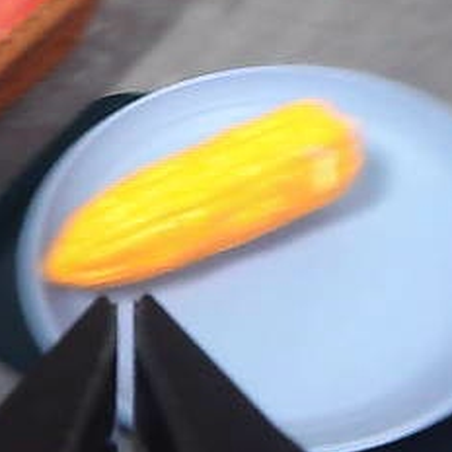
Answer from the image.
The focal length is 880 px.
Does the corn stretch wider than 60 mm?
no
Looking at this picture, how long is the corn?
138 mm
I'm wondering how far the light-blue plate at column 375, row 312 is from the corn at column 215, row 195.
76 mm
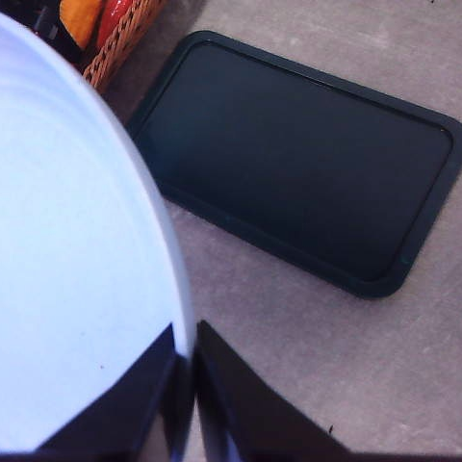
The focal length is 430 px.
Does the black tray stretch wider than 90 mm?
yes
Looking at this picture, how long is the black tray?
269 mm
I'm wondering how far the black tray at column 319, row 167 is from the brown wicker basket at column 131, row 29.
198 mm
